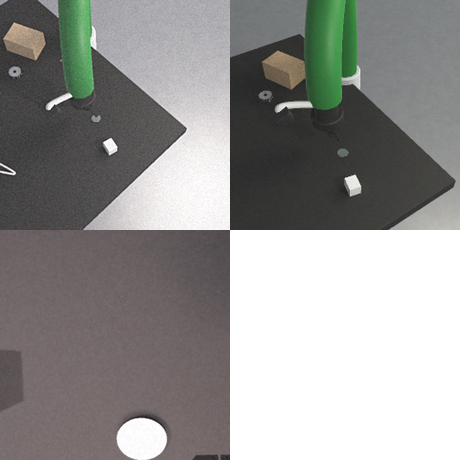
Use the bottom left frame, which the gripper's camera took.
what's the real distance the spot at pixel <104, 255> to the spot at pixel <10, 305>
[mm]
They're about 48 mm apart.
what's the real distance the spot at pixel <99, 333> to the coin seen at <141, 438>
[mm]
They're about 59 mm apart.
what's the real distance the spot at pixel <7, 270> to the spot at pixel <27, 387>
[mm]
They're about 57 mm apart.
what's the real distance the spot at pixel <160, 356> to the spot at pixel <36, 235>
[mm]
They're about 76 mm apart.
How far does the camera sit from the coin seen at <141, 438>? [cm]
18.8 cm from the camera.
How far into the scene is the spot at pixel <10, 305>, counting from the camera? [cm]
About 17.2 cm.
